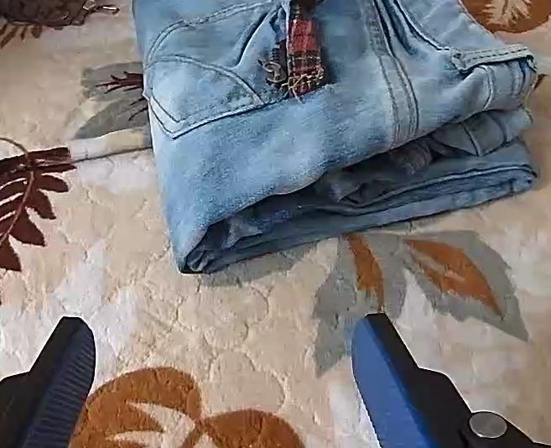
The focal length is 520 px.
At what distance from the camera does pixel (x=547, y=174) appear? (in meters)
0.291

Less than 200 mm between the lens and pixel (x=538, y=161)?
No.

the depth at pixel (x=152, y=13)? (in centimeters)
31.0

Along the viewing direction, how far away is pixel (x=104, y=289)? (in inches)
9.4

